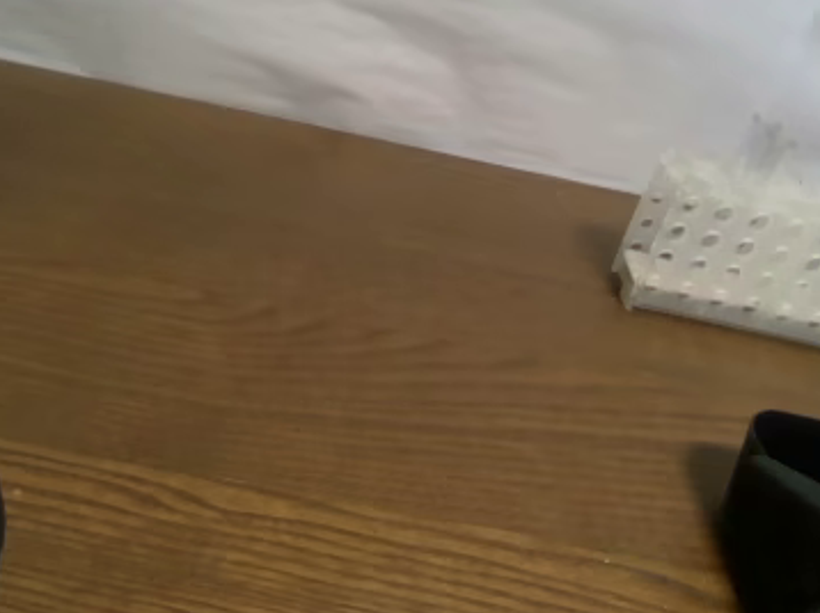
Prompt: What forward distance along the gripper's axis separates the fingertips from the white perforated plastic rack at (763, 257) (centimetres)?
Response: 34.5 centimetres

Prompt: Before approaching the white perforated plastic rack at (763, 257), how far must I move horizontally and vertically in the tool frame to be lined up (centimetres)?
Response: Right: 22.9 centimetres and down: 14.6 centimetres

